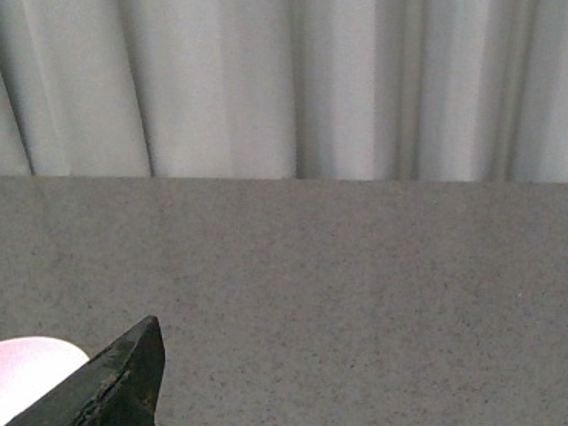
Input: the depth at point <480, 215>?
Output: 25.8 in
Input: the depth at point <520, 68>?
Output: 26.9 in
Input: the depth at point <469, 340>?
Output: 19.4 in
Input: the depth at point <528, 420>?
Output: 16.7 in
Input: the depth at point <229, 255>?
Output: 24.3 in
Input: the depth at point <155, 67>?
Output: 27.7 in
